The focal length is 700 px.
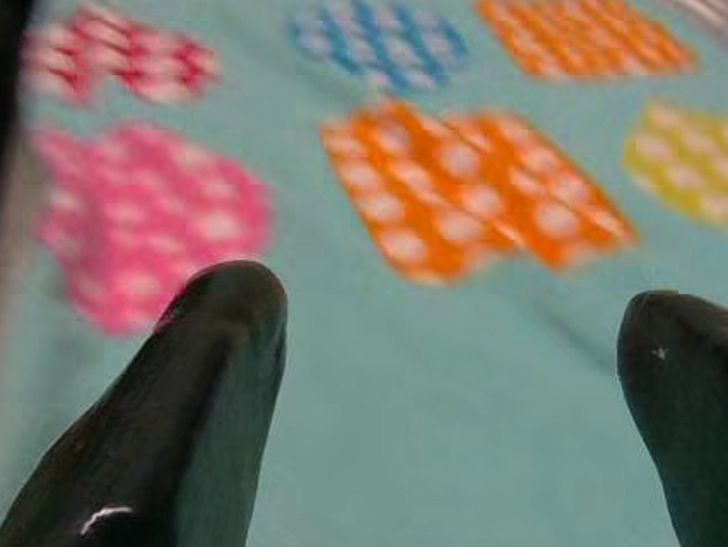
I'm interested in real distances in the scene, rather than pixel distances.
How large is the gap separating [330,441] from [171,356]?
6.75 inches

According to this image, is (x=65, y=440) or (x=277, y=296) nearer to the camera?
(x=65, y=440)

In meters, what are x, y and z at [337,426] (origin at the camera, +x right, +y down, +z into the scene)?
(-0.009, 0.053, 0.244)

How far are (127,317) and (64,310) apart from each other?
0.024 meters

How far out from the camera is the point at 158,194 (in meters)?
0.336

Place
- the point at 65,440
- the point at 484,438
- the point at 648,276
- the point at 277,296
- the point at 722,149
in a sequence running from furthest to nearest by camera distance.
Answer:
the point at 722,149 > the point at 648,276 > the point at 484,438 > the point at 277,296 > the point at 65,440

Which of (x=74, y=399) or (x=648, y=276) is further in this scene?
(x=648, y=276)

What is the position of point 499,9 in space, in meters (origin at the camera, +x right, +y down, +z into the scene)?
(0.107, -0.209, 0.538)

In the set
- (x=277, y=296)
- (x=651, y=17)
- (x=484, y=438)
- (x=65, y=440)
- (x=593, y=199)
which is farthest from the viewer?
(x=651, y=17)

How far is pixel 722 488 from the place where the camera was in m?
0.073

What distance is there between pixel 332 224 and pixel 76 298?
114 millimetres

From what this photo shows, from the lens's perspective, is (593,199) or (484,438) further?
(593,199)

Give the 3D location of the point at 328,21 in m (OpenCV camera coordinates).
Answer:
(-0.025, -0.183, 0.502)

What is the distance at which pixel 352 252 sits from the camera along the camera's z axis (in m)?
0.314

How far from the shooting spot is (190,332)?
0.079 meters

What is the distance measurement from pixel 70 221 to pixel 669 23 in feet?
1.555

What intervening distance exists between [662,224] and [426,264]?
126 millimetres

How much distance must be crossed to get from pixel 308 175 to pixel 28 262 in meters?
0.136

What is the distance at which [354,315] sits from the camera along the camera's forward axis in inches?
11.19

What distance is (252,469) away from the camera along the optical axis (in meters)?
0.089

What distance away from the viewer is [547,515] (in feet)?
0.717

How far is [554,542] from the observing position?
21.1 cm

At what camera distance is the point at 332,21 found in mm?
503
